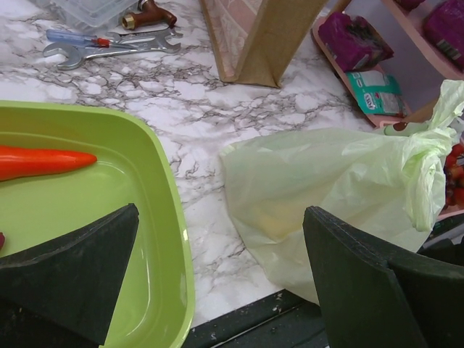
**Question:** how much left or right till im lined up with the carrot at x=19, y=162
**Answer:** left by 9 inches

**Question:** Quick one: depth of the carrot at x=19, y=162?
**Answer:** 12 inches

